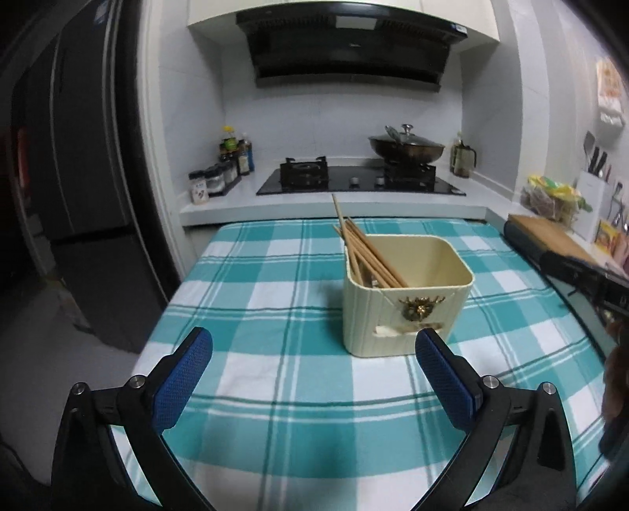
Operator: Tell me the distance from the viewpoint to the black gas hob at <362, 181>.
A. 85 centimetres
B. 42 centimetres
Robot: A.
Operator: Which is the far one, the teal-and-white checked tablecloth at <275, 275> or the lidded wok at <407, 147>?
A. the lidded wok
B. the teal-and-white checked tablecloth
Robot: A.
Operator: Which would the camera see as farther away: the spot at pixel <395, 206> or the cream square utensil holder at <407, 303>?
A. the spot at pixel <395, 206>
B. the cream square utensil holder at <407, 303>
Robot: A.
